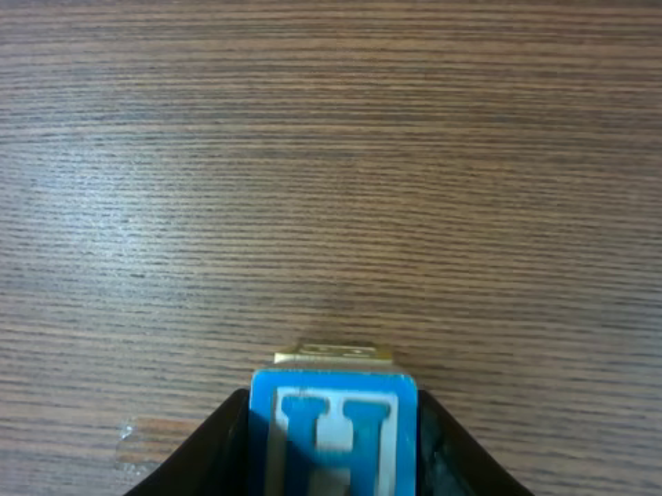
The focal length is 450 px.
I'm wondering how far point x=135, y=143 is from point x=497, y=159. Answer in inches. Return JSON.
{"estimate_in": 5}
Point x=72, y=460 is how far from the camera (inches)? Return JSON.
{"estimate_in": 6}
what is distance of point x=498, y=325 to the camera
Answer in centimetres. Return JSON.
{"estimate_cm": 14}
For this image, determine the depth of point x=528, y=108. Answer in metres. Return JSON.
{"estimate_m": 0.14}
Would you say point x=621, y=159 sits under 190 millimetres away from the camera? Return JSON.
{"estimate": true}
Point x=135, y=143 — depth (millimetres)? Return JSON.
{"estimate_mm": 150}
